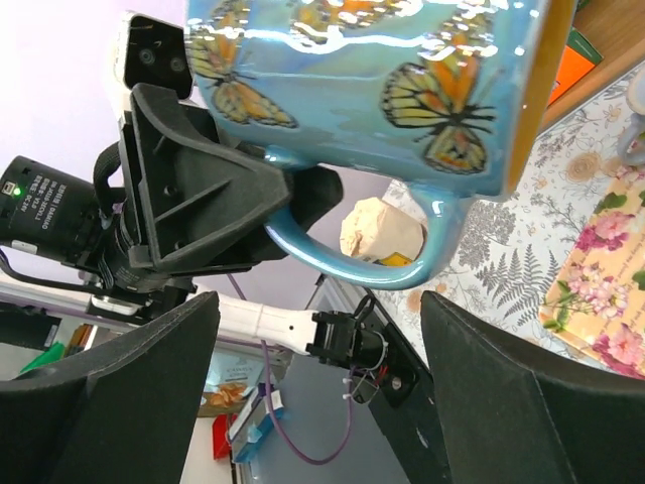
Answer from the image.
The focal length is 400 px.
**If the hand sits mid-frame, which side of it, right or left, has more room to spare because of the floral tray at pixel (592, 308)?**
Left.

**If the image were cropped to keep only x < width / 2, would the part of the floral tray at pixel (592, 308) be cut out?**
Yes.

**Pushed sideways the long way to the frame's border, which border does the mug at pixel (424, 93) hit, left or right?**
Left.

